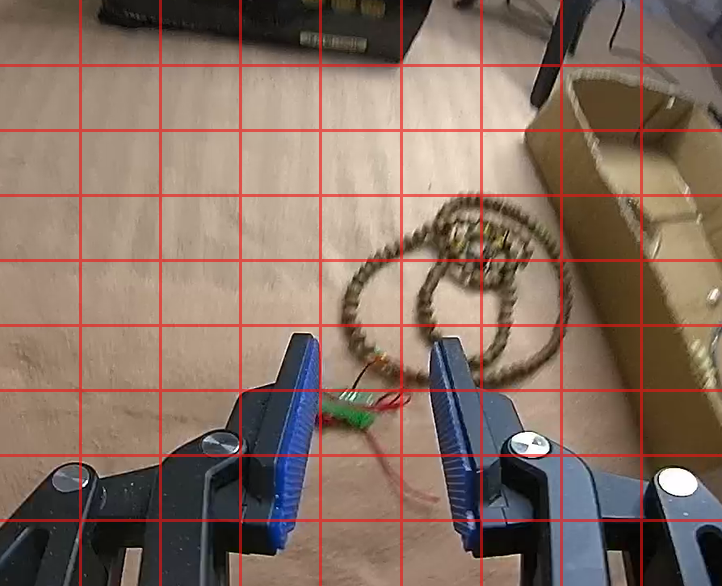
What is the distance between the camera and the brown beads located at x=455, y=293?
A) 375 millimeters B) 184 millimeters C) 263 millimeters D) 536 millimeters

C) 263 millimeters

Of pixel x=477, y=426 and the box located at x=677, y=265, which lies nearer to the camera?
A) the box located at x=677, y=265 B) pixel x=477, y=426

B) pixel x=477, y=426

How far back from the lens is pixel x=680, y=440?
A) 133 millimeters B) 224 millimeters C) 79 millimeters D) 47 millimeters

B) 224 millimeters

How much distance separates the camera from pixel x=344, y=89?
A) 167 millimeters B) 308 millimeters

B) 308 millimeters

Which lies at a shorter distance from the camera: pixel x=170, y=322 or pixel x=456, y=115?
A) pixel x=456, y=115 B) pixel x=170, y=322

B) pixel x=170, y=322

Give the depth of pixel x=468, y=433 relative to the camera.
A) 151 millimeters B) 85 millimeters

B) 85 millimeters

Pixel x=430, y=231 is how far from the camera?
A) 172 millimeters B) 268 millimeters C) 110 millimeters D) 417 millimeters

B) 268 millimeters

